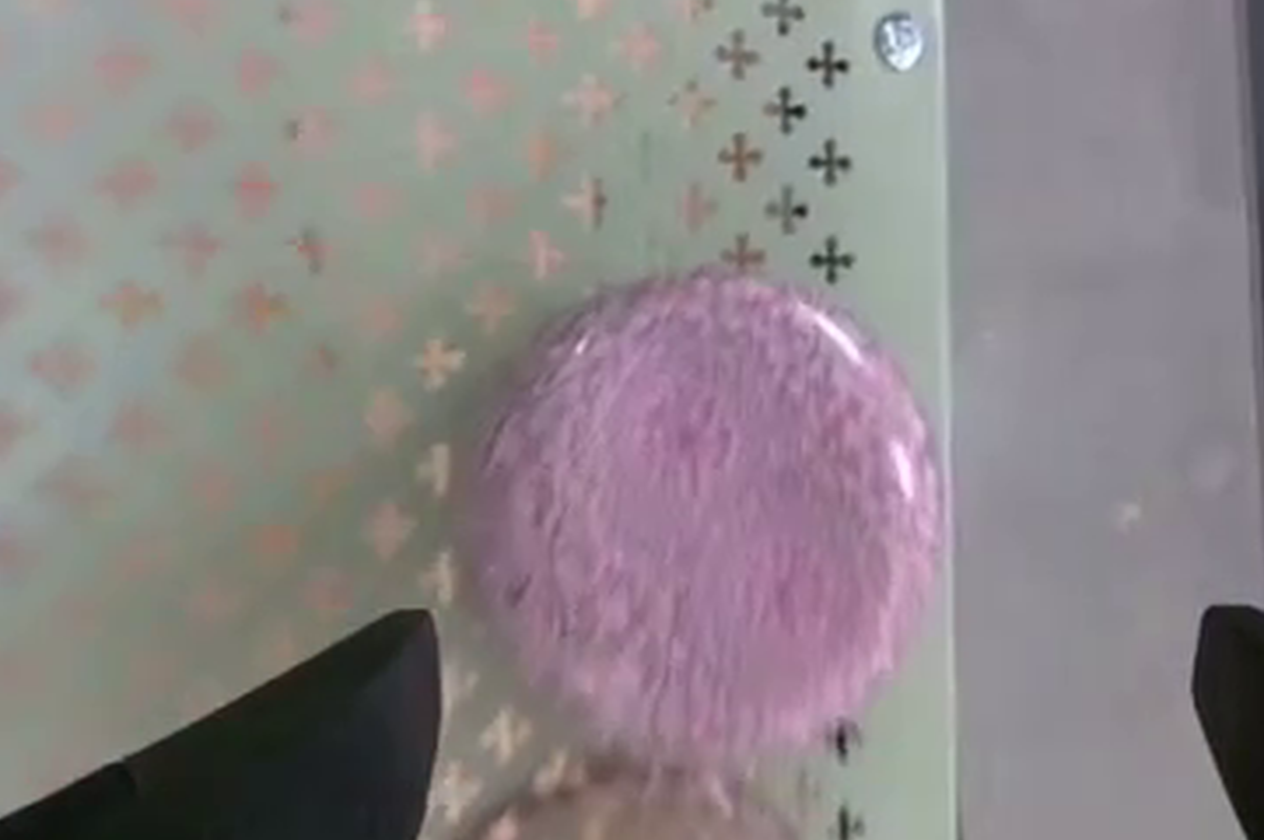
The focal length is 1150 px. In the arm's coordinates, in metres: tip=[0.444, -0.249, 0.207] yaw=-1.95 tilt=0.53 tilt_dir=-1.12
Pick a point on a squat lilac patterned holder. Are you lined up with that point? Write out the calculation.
Squat lilac patterned holder: pixel (712, 530)
Spot straight below the gripper: (724, 637)
Error right in the picture ≈ -0.001 m
Error up in the picture ≈ 0.014 m
Picture right, in the arm's axes = (cos(yaw), sin(yaw)) = (cos(-1.95), sin(-1.95)) = (-0.370, -0.929)
Picture up, in the arm's axes = (-sin(yaw), cos(yaw)) = (0.929, -0.370)
Move = error right × picture right + error up × picture up = -0.001 × (-0.370, -0.929) + 0.014 × (0.929, -0.370) = (0.013, -0.004) m
Target = tip + move = (0.444, -0.249) + (0.013, -0.004) = (0.457, -0.253) m
Distance to move = √(0.013² + (-0.004)²) = 0.014 m
Lined up (within 0.02 m)? 0.014 < 0.02, so yes
